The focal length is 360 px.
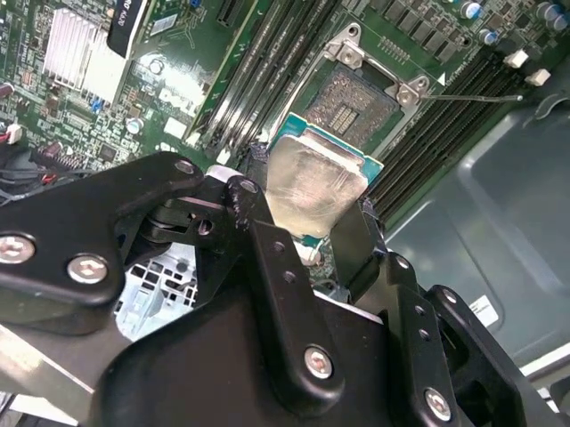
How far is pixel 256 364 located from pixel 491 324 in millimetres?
166

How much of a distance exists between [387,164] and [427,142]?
30mm

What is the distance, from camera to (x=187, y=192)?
101 millimetres

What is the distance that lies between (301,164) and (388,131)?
5.01 inches

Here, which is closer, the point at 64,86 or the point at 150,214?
the point at 150,214

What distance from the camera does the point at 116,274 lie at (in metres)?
0.06

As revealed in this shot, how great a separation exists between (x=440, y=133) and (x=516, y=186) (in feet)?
0.20

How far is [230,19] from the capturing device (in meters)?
0.20

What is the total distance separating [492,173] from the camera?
0.23m

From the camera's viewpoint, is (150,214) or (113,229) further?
(150,214)

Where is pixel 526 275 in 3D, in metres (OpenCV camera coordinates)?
(0.123, 0.032, 0.177)

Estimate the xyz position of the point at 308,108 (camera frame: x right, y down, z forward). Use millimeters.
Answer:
(17, -69, 234)

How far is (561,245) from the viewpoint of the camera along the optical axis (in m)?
0.17

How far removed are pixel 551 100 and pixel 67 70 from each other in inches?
11.72

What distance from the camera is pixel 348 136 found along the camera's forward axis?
0.24 m

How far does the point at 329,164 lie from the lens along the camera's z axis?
5.49 inches

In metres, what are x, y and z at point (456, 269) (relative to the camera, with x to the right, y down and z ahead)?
(0.107, 0.035, 0.217)

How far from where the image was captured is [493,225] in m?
0.21

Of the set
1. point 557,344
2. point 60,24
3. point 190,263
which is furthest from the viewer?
point 190,263

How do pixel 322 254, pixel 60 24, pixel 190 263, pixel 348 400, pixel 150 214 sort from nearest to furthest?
1. pixel 348 400
2. pixel 150 214
3. pixel 60 24
4. pixel 322 254
5. pixel 190 263

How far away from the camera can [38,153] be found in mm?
258

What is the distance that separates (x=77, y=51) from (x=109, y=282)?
0.684 ft

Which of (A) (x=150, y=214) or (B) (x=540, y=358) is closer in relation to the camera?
(A) (x=150, y=214)
